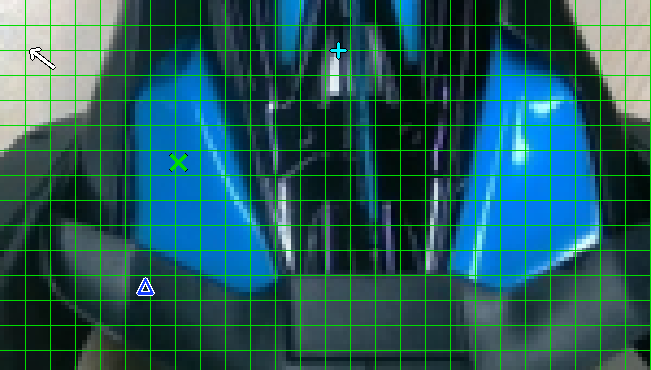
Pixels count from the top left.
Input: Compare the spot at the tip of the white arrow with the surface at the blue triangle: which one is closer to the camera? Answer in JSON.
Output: {"result": "surface at the blue triangle"}
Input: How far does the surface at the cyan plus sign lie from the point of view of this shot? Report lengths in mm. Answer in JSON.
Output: {"result_mm": 78}
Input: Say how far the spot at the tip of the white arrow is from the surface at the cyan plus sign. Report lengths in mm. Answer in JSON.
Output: {"result_mm": 67}
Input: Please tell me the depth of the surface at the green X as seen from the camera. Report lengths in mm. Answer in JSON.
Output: {"result_mm": 75}
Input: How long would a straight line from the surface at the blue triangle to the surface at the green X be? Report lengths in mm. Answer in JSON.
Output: {"result_mm": 14}
